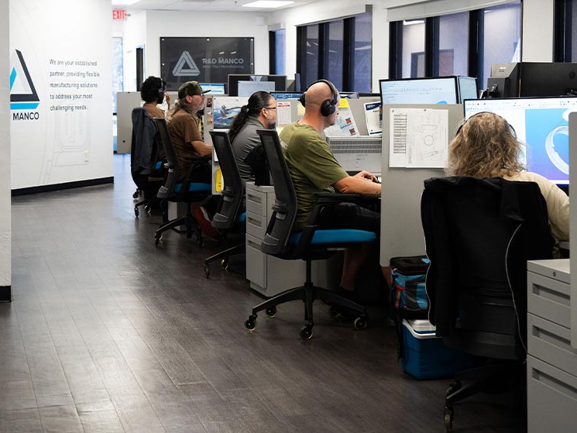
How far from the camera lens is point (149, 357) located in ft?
12.9

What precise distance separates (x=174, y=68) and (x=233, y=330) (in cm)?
1292

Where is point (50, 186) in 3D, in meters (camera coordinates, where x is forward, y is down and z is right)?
(10.88, -0.39, -3.04)

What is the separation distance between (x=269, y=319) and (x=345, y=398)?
4.26 ft

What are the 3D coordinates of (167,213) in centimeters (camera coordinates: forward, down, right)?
(793, -3, -112)

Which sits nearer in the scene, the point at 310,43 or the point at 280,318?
the point at 280,318

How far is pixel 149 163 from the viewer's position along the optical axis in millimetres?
7841

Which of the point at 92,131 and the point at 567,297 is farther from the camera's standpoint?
the point at 92,131

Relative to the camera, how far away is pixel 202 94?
7275 millimetres

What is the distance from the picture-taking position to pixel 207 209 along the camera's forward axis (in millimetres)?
6891

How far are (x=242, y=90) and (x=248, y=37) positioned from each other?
8.36 meters

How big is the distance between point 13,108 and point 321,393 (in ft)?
25.7

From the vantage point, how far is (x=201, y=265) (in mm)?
6176

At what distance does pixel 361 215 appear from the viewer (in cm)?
428

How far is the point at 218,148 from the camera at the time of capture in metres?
5.69

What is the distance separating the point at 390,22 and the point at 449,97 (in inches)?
300

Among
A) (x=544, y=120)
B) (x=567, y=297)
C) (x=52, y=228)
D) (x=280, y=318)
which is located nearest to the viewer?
(x=567, y=297)

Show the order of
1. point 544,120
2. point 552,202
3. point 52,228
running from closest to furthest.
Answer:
point 552,202 < point 544,120 < point 52,228

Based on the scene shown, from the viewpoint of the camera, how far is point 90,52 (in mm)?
11456

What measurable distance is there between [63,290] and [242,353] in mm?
1794

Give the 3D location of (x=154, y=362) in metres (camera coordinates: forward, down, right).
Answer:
(3.83, 0.66, -0.60)

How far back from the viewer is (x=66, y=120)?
36.4 ft

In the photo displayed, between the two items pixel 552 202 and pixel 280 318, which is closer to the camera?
pixel 552 202
